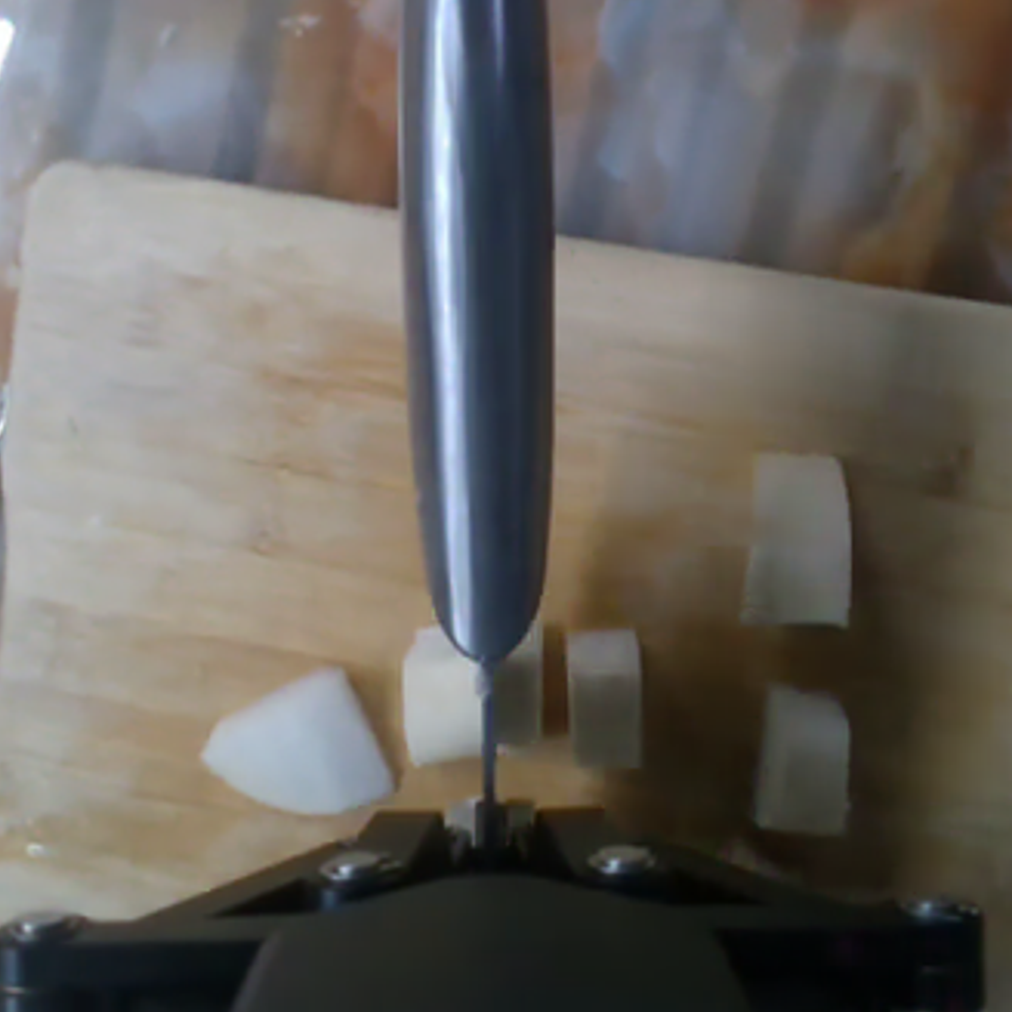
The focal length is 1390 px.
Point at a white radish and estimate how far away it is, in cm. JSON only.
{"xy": [291, 751], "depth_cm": 30.6}
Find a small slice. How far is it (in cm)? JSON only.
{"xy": [797, 566], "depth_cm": 26.3}
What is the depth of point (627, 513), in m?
0.293
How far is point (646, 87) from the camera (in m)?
0.300
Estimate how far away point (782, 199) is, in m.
0.298
